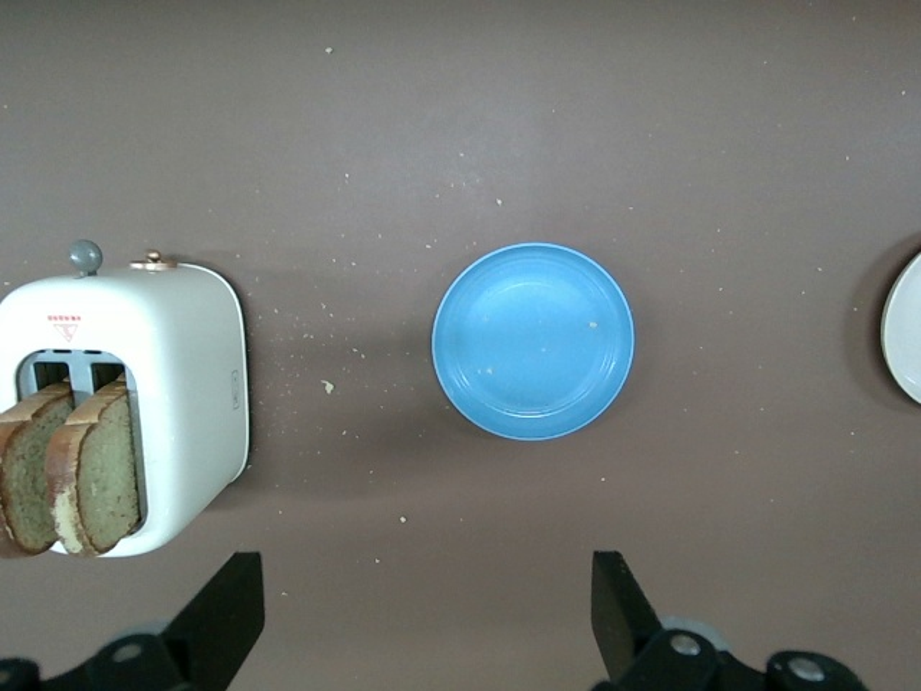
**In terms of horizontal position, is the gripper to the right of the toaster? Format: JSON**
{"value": true}

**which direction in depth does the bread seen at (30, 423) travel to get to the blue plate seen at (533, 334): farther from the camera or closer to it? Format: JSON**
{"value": "farther"}

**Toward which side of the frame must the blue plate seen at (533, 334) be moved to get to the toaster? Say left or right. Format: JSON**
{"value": "left"}

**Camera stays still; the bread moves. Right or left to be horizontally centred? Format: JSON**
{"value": "right"}

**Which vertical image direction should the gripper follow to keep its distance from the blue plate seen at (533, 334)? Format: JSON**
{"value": "down"}

